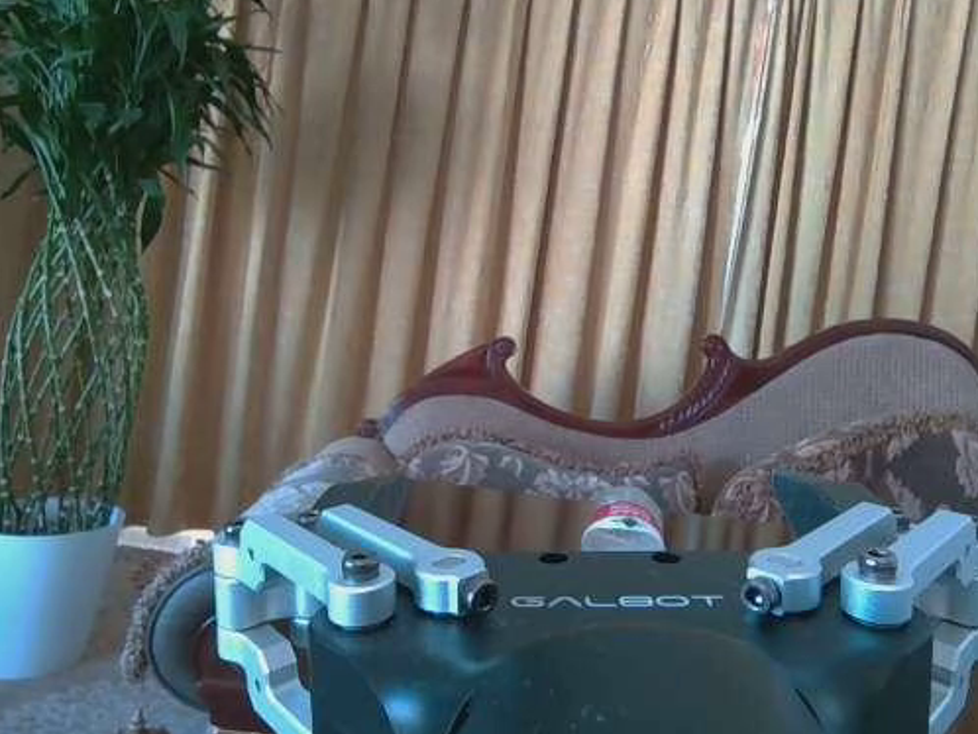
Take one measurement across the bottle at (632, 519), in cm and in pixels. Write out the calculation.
True span ≈ 5.7 cm
Edge pixels: (592, 519), (660, 519)
Apparent span = 660 − 592 = 68 px
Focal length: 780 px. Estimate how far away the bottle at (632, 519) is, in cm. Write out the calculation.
Depth = focal length × true span ÷ apparent span = 780 × 5.7 ÷ 68 = 65.4 cm
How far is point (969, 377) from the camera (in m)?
2.05
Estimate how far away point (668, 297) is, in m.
2.56
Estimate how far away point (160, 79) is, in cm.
178.3
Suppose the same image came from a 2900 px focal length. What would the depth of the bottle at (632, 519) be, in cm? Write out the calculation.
Depth = focal length × true span ÷ apparent span = 2900 × 5.7 ÷ 68 = 243.1 cm
